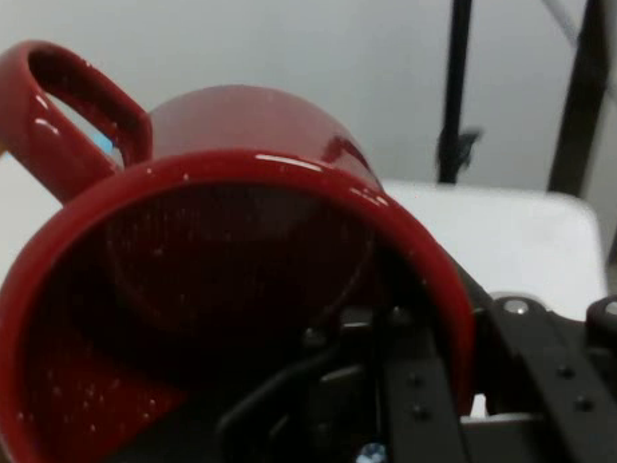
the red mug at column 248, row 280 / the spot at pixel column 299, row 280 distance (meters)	0.014
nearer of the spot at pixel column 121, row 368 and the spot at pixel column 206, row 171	spot at pixel column 206, row 171
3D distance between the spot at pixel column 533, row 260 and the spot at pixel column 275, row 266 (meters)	0.413
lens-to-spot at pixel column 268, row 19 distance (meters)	1.017
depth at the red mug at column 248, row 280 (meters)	0.223
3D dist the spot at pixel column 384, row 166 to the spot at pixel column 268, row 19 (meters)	0.290
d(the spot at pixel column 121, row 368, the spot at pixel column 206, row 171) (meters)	0.085
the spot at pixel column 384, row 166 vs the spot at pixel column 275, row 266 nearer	spot at pixel column 275, row 266
